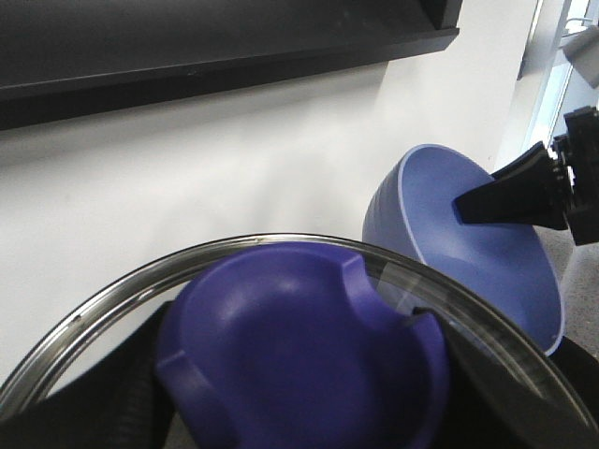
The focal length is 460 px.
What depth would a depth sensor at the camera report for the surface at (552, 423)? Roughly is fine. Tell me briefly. Approximately 7cm.
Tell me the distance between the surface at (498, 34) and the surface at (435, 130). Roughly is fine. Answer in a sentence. It comes to 18cm.
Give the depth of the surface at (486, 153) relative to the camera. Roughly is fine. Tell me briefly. Maybe 85cm.
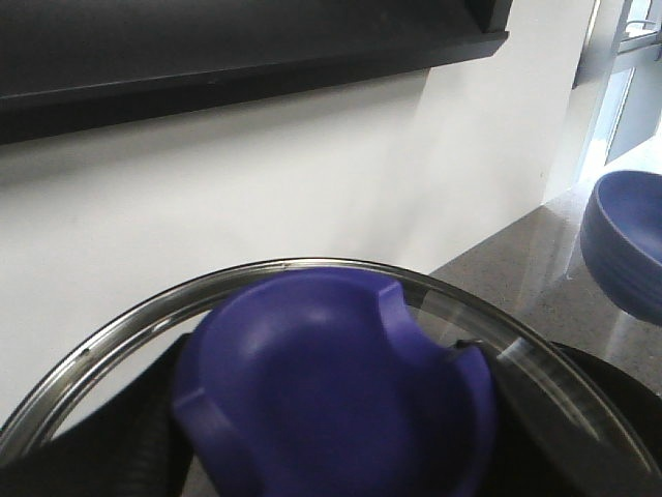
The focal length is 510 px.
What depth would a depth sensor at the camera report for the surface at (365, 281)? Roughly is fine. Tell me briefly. Approximately 12cm.
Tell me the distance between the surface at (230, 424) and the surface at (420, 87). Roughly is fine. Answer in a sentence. It comes to 49cm.
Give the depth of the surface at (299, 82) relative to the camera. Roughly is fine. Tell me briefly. Maybe 34cm.
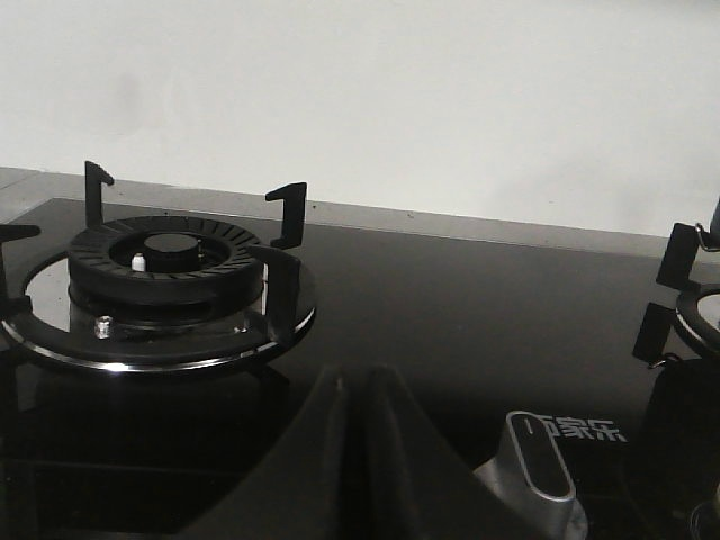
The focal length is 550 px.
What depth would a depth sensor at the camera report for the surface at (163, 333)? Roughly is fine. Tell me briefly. Approximately 29cm.
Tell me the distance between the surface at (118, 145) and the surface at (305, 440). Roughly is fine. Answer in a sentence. It comes to 55cm.
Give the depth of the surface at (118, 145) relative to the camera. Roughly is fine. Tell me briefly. Maybe 56cm.
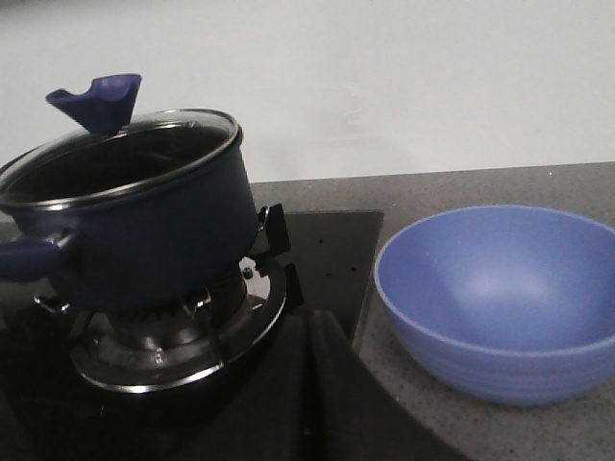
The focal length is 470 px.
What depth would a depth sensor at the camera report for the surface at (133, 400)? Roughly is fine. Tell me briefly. Approximately 32cm.
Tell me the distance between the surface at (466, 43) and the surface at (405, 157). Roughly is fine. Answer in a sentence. It comes to 15cm.
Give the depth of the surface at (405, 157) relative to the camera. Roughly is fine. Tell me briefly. Maybe 59cm.
